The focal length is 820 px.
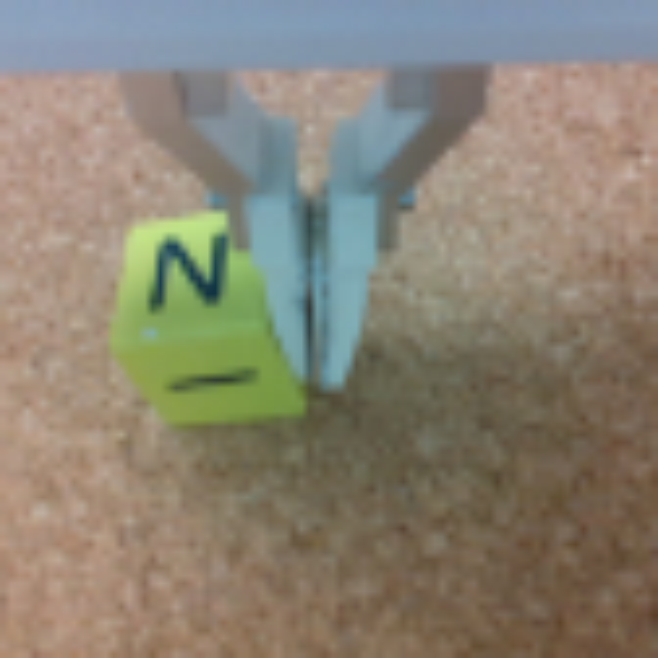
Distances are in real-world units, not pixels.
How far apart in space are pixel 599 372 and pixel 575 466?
0.023 meters

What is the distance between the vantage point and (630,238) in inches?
7.70

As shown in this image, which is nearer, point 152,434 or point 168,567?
point 168,567

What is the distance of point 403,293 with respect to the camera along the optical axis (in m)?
0.203

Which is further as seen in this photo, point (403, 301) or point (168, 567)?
point (403, 301)

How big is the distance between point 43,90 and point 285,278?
5.24 inches

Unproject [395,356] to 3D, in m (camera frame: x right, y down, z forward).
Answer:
(0.014, 0.006, 0.193)

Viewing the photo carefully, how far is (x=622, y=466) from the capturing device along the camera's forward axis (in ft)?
0.544

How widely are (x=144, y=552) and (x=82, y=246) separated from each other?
0.324 feet

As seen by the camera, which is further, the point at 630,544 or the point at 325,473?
the point at 325,473

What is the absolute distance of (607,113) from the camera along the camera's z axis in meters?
0.219

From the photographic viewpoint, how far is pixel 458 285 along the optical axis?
0.656ft

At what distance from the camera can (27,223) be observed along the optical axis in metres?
0.250

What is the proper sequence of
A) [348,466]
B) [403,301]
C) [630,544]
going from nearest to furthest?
1. [630,544]
2. [348,466]
3. [403,301]

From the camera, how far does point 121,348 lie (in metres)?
0.241

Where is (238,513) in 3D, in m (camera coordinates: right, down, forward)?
(-0.021, 0.040, 0.179)

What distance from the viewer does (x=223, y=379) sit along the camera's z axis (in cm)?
18.6

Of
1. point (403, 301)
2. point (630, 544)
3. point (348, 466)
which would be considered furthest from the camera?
point (403, 301)

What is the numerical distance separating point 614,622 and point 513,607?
18mm

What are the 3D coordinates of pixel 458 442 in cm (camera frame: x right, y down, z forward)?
(2.6, 2.4, 17.7)

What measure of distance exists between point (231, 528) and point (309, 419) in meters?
0.030

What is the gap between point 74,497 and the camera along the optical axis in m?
0.191

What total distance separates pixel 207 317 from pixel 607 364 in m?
0.087
